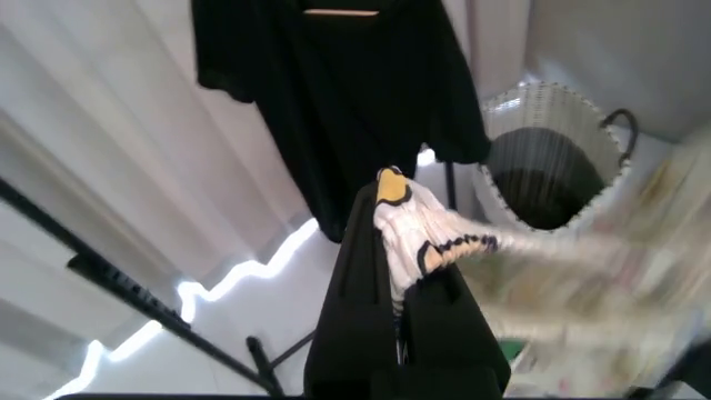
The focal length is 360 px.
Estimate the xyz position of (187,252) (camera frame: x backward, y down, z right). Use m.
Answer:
(-1.087, 0.151, -0.501)

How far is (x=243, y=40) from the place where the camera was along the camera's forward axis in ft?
1.899

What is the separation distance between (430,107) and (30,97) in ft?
2.518

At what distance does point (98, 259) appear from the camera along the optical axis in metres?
0.538

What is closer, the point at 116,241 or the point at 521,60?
the point at 116,241

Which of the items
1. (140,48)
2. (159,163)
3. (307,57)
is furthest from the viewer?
(159,163)

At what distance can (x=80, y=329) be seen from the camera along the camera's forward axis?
1.011 meters

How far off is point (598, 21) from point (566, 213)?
2.465 ft

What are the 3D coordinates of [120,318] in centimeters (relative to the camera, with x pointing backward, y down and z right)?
(-106.9, 34.4, -69.4)

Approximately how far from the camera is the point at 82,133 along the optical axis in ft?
2.570

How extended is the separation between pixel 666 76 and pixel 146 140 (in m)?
1.615

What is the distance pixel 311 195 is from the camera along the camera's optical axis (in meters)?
0.820

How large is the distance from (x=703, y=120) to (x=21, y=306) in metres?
2.073

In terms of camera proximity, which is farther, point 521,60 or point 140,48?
point 521,60

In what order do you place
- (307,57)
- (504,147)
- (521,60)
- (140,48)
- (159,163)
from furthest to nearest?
(521,60), (504,147), (159,163), (140,48), (307,57)

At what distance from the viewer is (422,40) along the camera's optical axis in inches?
20.44

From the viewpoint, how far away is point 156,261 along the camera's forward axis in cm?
105.2

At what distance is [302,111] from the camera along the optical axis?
2.160 ft

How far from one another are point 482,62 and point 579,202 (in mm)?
635

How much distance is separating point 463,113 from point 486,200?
32.3cm

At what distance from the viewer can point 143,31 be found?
2.413 ft

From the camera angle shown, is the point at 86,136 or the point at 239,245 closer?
the point at 86,136

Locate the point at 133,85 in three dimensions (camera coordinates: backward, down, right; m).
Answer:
(-0.779, -0.257, -0.477)
